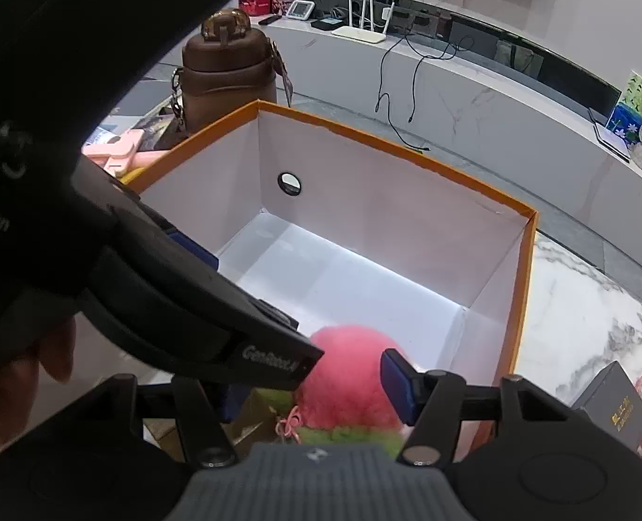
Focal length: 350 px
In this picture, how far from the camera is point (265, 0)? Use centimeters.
137.5 centimeters

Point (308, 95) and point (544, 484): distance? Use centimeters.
154.9 centimeters

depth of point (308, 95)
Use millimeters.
1394 millimeters

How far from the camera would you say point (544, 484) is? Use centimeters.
4.1 centimeters

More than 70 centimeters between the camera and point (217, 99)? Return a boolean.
false

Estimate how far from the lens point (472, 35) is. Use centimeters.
110.0 centimeters

